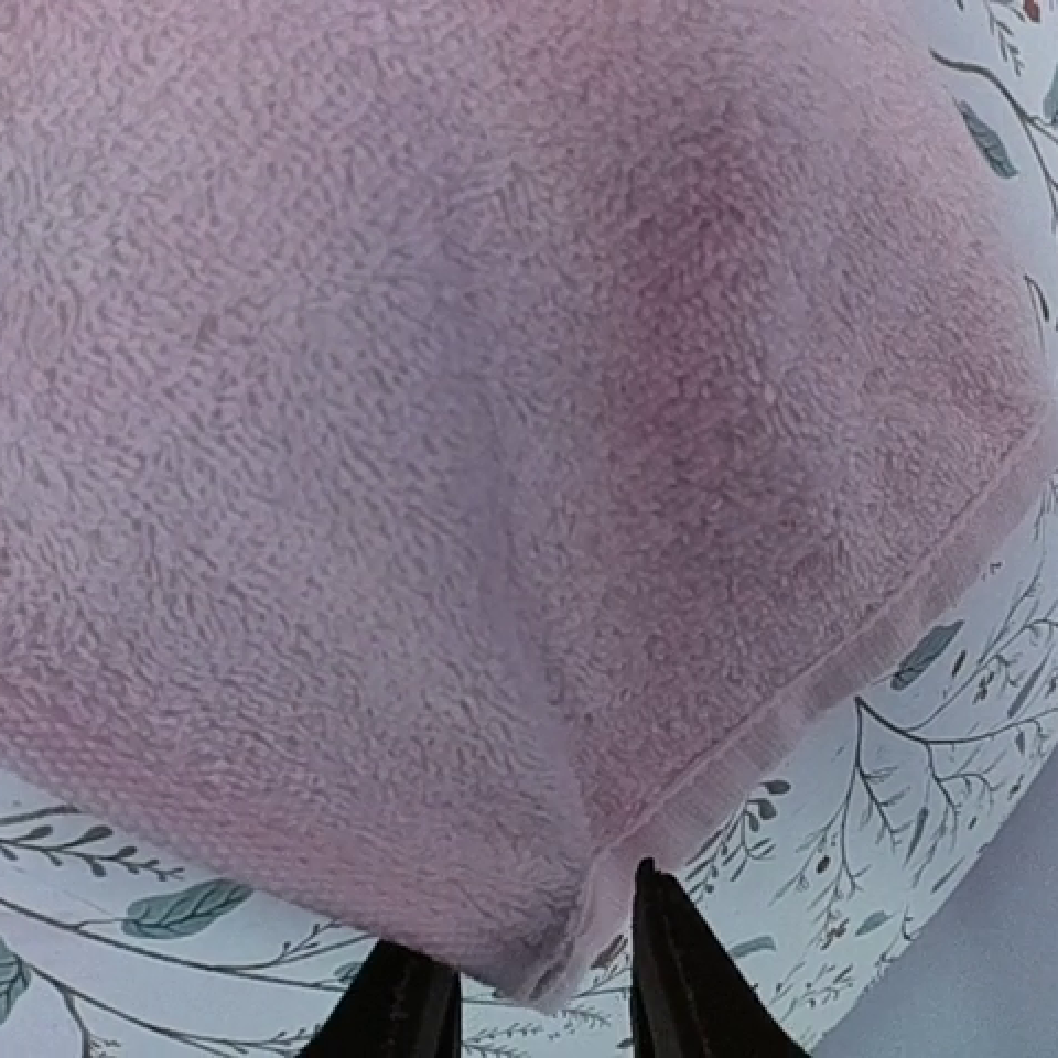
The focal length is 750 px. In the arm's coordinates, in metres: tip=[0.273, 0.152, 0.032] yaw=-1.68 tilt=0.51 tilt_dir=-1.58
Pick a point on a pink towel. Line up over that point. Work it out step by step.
Pink towel: pixel (395, 430)
Where the gripper would land: (545, 908)
Error right in the image ≈ -0.008 m
Error up in the image ≈ 0.064 m
Image right, in the arm's axes = (cos(yaw), sin(yaw)) = (cos(-1.68), sin(-1.68)) = (-0.109, -0.994)
Image up, in the arm's axes = (-sin(yaw), cos(yaw)) = (0.994, -0.109)
Move = error right × image right + error up × image up = -0.008 × (-0.109, -0.994) + 0.064 × (0.994, -0.109) = (0.064, 0.001) m
Target = tip + move = (0.273, 0.152) + (0.064, 0.001) = (0.337, 0.153) m
Length of the move = √(0.064² + 0.001²) = 0.064 m
Lined up to begin with (within 0.02 m)? 0.064 ≥ 0.02, so no
